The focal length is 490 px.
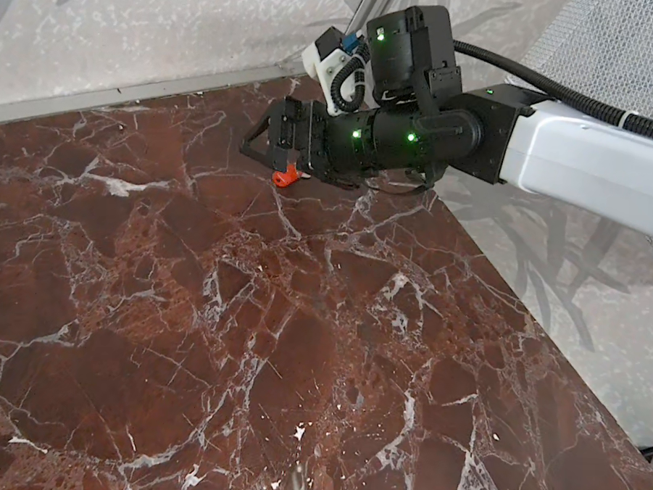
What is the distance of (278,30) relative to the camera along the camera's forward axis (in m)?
0.710

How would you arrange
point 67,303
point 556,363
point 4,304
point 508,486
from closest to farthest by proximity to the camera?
point 4,304, point 67,303, point 508,486, point 556,363

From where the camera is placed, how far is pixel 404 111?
451 mm

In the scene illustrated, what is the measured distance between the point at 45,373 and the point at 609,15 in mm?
678

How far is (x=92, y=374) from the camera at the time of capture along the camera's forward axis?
15.48 inches

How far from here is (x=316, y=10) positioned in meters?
0.737

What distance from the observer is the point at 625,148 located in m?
0.336

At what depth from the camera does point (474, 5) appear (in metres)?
0.703

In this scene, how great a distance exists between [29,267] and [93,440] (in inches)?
6.08

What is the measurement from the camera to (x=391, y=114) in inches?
17.97

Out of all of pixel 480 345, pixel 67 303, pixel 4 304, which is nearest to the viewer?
pixel 4 304

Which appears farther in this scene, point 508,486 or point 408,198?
point 408,198

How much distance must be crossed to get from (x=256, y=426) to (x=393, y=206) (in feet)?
1.185

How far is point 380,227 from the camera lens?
654 mm

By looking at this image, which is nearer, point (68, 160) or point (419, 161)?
point (419, 161)

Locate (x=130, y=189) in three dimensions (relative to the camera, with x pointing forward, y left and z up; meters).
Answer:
(0.504, 0.207, 0.054)

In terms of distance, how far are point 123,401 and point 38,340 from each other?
3.32 inches

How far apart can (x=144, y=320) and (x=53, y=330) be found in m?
0.075

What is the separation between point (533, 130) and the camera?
36.7cm

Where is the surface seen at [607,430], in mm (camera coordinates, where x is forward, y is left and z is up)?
(652, -365, -227)

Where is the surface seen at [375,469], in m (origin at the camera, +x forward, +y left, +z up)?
(0.467, -0.046, -0.202)

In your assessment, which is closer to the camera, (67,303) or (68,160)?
(67,303)

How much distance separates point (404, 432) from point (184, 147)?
1.263ft
